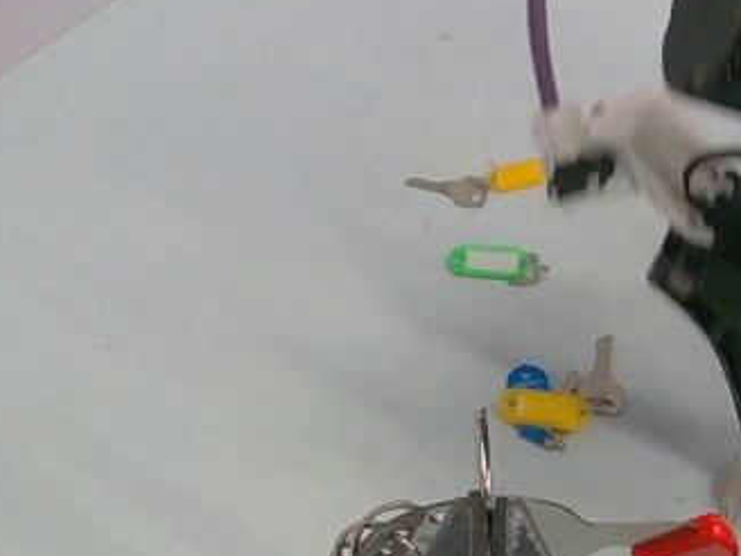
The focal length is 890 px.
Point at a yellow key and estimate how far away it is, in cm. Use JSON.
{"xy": [563, 412], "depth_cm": 46.0}
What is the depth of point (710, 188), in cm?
32.3
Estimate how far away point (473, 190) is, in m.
0.56
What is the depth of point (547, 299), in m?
0.51
